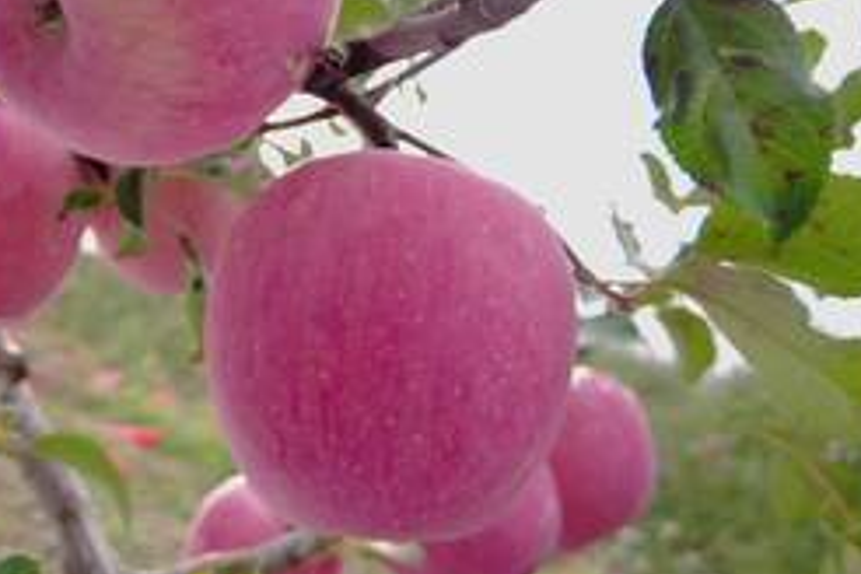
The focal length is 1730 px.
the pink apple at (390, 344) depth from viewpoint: 42 cm
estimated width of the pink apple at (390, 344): 9 cm
